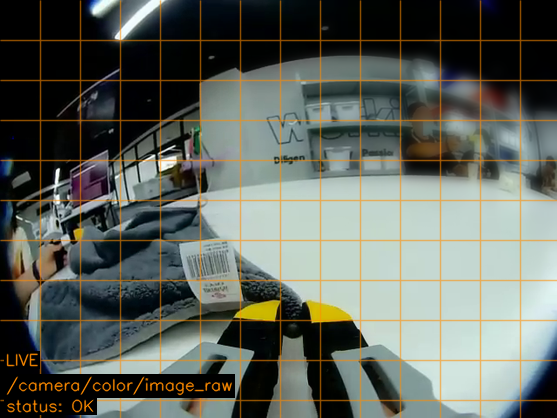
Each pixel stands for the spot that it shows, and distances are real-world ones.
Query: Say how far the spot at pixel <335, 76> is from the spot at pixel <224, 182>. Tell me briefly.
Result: 7.9 ft or so.
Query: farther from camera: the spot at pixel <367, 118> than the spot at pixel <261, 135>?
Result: no
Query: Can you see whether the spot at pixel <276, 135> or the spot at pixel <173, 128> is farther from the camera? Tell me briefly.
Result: I think the spot at pixel <173, 128>.
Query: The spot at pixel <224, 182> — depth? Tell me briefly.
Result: 9.0 ft from the camera.
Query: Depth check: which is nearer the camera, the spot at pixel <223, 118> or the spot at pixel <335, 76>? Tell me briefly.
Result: The spot at pixel <335, 76> is closer.
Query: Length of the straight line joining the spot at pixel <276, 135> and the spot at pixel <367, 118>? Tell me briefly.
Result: ~4.6 ft
